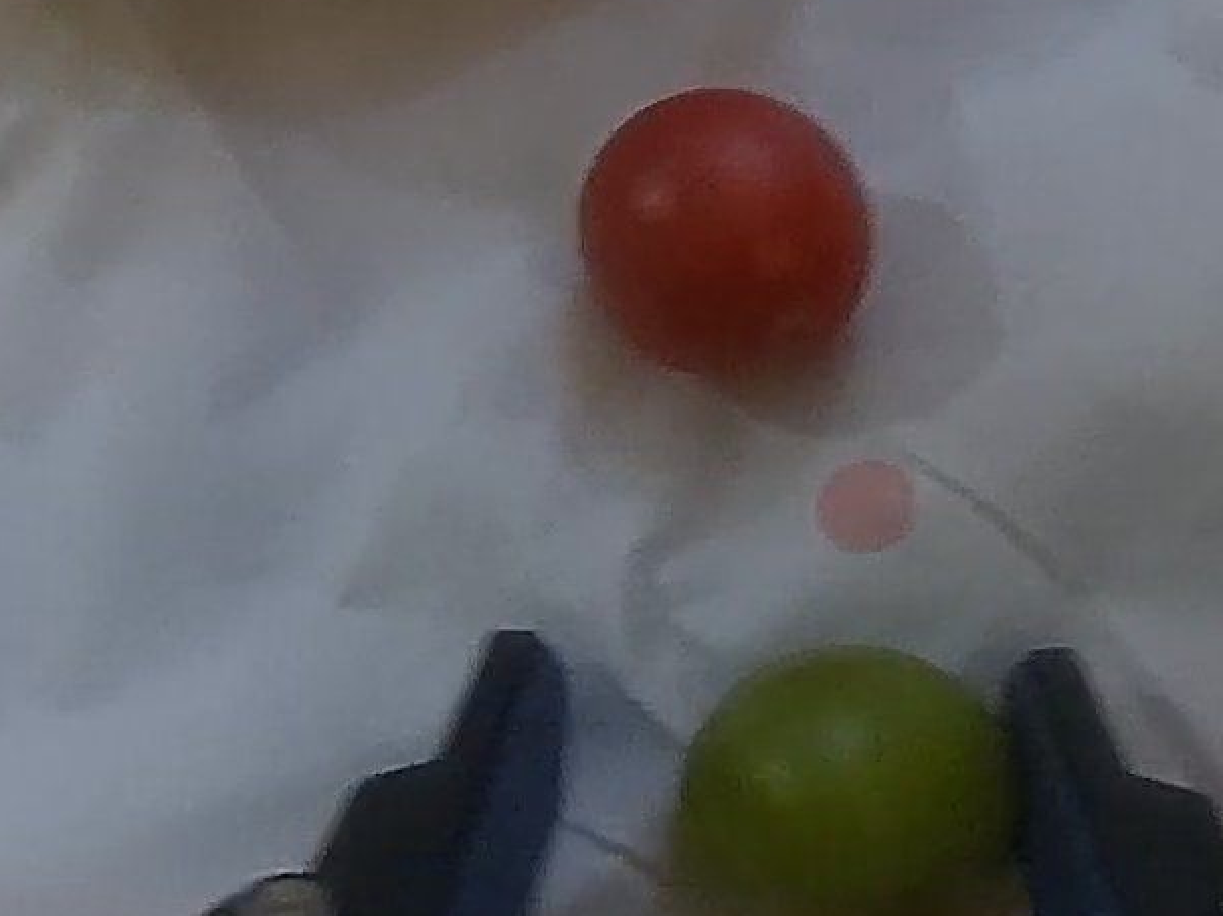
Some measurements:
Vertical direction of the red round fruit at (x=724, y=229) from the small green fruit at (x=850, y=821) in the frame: up
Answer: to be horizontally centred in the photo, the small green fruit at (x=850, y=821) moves left.
